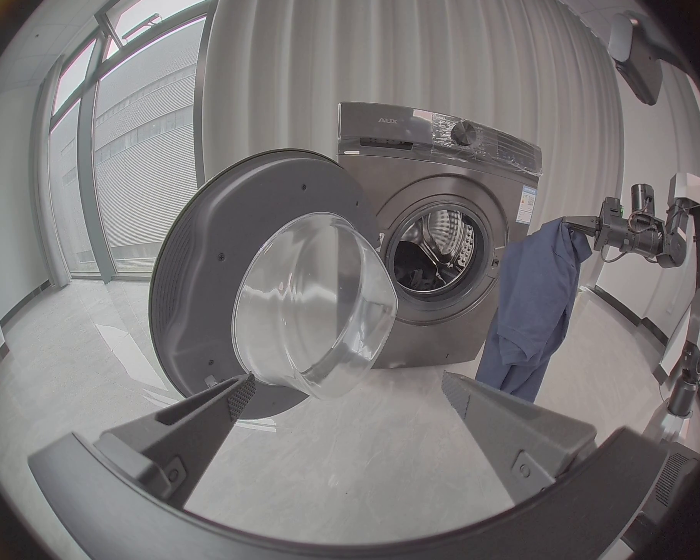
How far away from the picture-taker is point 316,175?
0.802ft

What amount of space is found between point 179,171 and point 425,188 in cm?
130.9

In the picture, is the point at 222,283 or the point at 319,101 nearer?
the point at 222,283

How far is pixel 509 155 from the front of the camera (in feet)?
1.28

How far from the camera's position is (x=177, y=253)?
0.14 metres

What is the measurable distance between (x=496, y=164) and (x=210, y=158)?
46.60 inches

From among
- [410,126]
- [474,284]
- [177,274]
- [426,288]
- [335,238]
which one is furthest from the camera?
[426,288]

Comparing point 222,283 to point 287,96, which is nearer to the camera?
point 222,283

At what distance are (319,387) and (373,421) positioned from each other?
472mm

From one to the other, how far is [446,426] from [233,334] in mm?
701

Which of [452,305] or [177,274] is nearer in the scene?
[177,274]

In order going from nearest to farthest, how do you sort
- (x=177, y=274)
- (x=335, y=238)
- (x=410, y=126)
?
(x=177, y=274)
(x=335, y=238)
(x=410, y=126)

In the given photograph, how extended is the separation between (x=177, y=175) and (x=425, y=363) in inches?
64.03

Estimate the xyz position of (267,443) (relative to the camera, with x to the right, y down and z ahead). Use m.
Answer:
(-0.244, 0.490, 0.470)

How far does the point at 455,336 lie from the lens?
677mm

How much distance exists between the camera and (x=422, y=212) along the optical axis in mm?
474

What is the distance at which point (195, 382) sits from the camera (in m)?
0.18

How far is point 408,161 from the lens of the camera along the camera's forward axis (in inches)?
16.34

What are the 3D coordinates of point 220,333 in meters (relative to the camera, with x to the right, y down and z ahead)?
(-0.144, 0.060, 0.194)

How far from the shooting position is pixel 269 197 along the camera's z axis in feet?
0.65

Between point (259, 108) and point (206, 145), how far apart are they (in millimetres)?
320

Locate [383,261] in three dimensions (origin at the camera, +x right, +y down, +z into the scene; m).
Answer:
(0.093, -0.051, 0.544)

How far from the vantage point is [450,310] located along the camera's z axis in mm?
627
